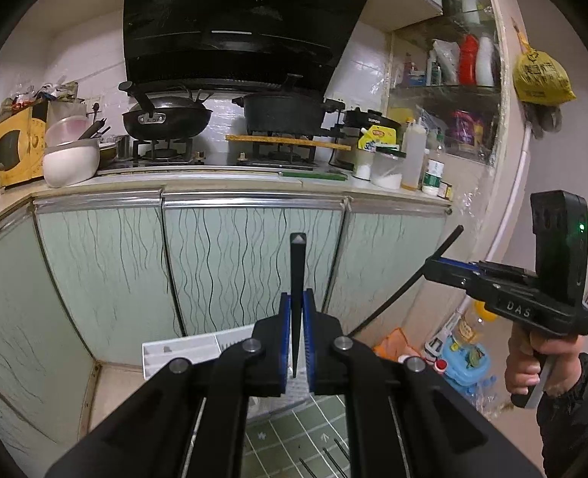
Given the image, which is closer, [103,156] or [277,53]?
[103,156]

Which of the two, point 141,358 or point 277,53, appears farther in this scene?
point 277,53

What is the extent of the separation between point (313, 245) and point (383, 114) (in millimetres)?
901

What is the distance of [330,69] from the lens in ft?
2.56

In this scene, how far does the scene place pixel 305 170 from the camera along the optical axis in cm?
67.7

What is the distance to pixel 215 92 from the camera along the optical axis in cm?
84.1

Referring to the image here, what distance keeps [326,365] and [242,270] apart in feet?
1.79

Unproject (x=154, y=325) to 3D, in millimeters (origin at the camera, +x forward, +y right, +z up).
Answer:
(591, -429, -262)

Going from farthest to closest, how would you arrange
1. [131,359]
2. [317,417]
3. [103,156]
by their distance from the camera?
[131,359], [103,156], [317,417]

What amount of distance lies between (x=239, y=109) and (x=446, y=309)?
1.18 meters

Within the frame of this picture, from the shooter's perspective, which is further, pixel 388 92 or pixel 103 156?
pixel 388 92

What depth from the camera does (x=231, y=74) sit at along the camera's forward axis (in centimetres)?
78.9

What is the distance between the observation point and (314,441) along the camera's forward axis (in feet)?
0.94

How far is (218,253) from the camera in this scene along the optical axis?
555mm

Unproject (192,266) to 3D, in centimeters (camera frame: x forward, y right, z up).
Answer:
(55.1, -25.7, -6.8)

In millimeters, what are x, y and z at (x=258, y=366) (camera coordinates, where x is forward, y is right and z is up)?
(68, -12, -42)

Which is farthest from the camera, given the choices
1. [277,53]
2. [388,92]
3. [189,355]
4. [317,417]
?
[388,92]

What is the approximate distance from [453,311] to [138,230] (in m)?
1.04

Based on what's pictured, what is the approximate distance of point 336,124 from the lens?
0.92 m

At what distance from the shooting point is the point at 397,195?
0.61 metres

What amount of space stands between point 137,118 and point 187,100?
0.17 metres

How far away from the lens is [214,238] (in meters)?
0.54

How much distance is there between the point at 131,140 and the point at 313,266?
0.89 meters
